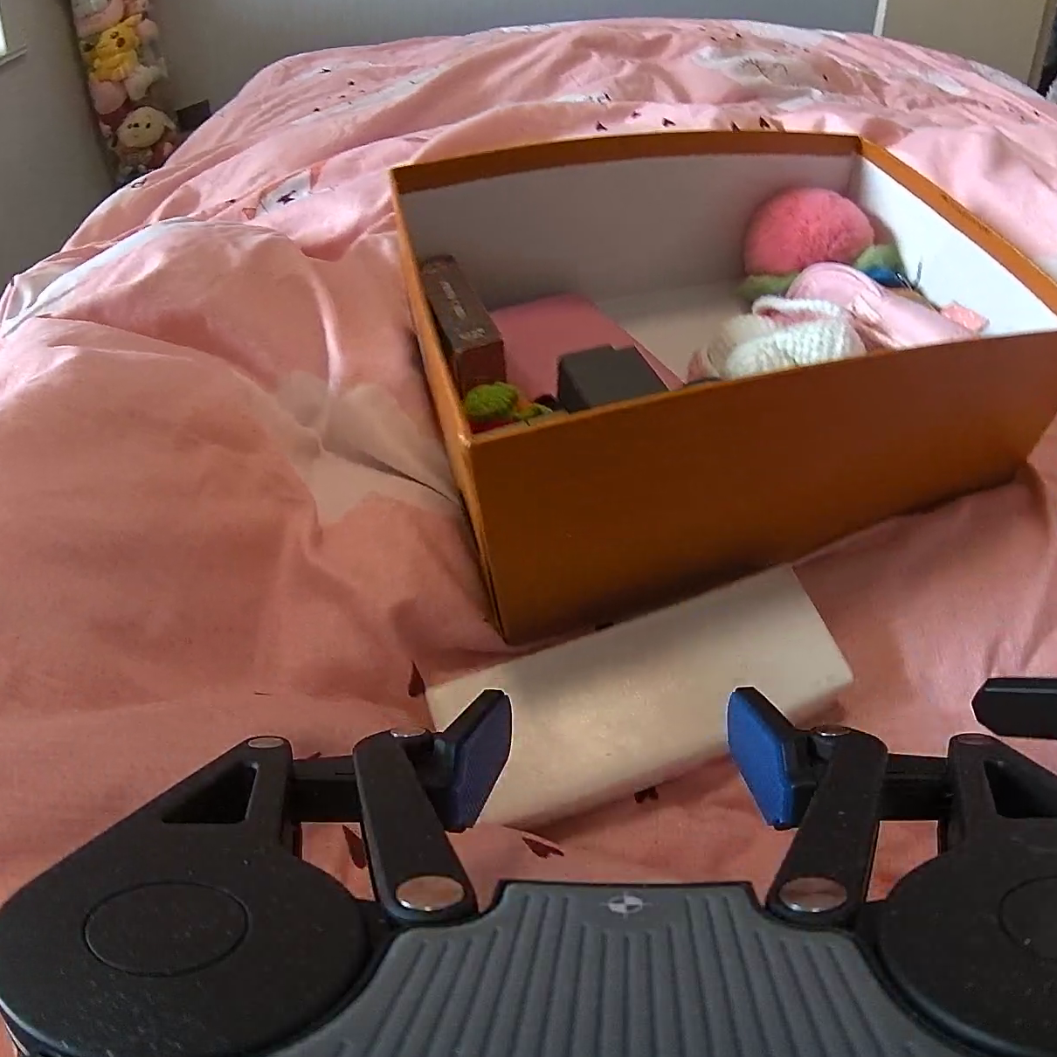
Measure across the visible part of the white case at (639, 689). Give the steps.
True size ≈ 6.2 cm
Edge pixels: (618, 625), (669, 779)
Apparent size = √((669 − 618)² + (779 − 625)²) = 162 px
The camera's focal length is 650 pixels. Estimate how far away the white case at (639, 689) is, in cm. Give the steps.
Depth = focal length × true size / apparent size = 650 × 6.2 / 162 = 24.9 cm
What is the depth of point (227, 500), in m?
0.221
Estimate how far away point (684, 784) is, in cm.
24.7
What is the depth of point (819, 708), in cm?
24.7
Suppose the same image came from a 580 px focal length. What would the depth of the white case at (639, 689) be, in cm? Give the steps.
Depth = focal length × true size / apparent size = 580 × 6.2 / 162 = 22.2 cm
